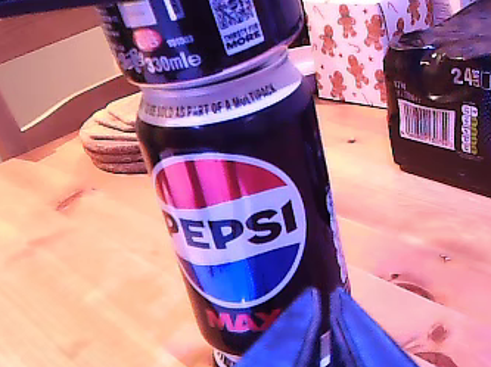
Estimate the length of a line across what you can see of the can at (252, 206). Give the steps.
Real size ≈ 6.1 cm
Edges: (169, 232), (328, 183)
Apparent size = √((328 − 169)² + (232 − 183)²) = 166 px
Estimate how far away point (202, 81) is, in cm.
21.1
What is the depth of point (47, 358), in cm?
47.4
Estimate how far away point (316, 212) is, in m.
0.24
